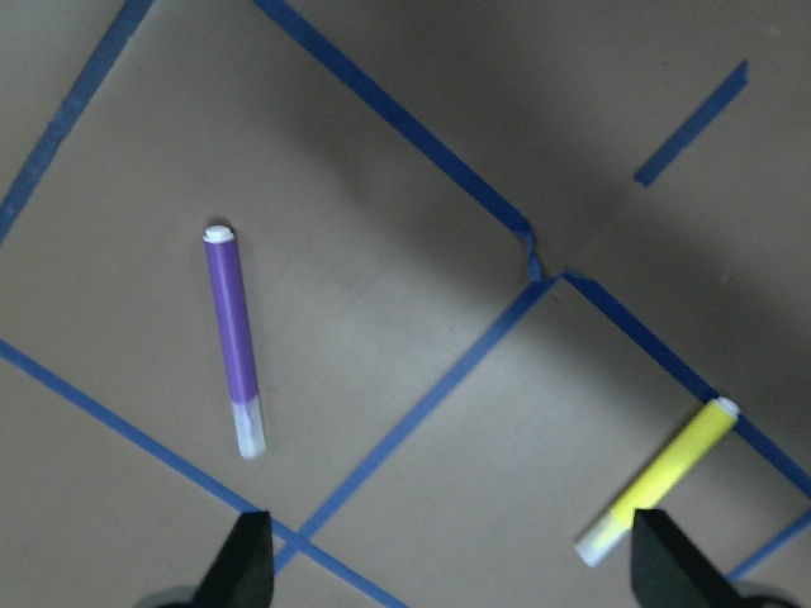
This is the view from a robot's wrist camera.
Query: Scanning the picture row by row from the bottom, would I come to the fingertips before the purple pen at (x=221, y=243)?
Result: yes
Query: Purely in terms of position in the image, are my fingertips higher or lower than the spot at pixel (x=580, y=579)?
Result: higher
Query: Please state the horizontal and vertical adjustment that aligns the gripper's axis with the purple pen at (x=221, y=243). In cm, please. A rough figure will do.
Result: left by 11, then up by 7
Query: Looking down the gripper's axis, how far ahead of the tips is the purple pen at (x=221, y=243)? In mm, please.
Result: 149
